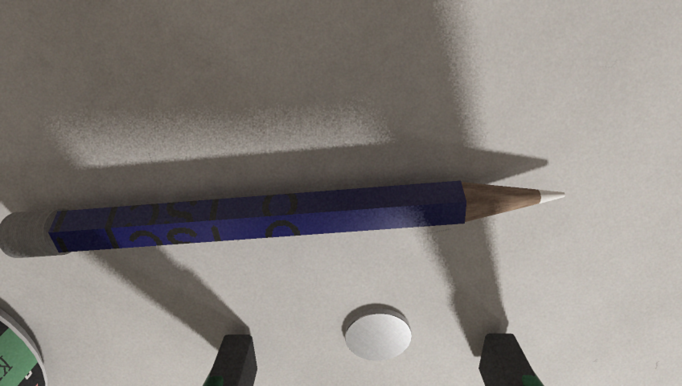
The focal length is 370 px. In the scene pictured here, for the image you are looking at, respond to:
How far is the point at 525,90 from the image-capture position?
0.07 m

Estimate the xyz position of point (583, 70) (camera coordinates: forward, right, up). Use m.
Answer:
(0.072, 0.048, 0.024)

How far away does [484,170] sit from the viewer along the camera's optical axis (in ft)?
0.27

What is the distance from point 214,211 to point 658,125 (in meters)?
0.10

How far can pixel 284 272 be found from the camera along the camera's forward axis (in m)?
0.10

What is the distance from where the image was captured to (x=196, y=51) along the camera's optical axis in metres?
0.07

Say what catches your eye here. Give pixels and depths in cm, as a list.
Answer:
- coin (378, 334): 10.2 cm
- pencil (259, 217): 7.6 cm

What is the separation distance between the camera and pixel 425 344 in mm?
107

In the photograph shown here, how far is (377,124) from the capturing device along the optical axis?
0.08 meters

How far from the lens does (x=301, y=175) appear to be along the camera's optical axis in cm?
8.2

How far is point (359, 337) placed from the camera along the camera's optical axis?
0.10 meters

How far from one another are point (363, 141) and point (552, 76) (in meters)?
0.04

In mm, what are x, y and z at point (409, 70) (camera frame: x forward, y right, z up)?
(72, 14, 24)
